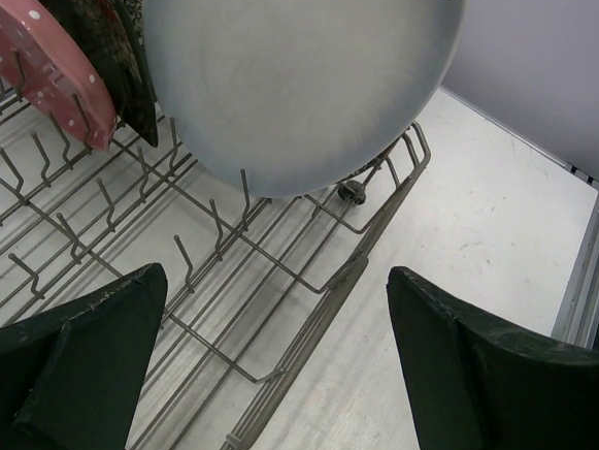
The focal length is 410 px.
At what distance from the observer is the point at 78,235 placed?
1.351ft

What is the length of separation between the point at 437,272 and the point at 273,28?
1.142 feet

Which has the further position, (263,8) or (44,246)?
(44,246)

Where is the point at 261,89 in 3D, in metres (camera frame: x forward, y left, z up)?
(0.318, 0.030, 0.107)

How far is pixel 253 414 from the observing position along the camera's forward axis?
0.253m

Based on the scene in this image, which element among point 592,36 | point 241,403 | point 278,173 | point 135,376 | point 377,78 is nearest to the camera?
point 135,376

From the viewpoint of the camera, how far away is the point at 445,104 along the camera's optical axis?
0.636 meters

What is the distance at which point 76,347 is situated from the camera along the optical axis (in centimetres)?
8.8

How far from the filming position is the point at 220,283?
432 mm

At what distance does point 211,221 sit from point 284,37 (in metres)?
0.234

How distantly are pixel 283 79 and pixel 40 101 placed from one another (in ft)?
0.960

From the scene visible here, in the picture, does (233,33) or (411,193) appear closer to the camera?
(233,33)

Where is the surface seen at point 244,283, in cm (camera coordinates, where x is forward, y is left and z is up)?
(44.0, 6.0, -6.3)

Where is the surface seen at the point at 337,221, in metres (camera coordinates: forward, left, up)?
(0.485, -0.045, 0.004)

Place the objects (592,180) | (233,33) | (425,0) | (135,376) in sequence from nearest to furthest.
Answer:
(135,376) → (425,0) → (233,33) → (592,180)

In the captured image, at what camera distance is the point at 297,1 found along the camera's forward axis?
27.2 cm

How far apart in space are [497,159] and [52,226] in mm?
595

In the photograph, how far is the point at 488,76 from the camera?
25.48 inches

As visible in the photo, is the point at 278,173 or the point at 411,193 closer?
the point at 278,173

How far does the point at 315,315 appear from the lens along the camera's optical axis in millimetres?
296

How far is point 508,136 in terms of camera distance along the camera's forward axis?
634 millimetres

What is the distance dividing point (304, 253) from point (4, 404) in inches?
16.22

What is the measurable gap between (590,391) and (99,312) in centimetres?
9.8
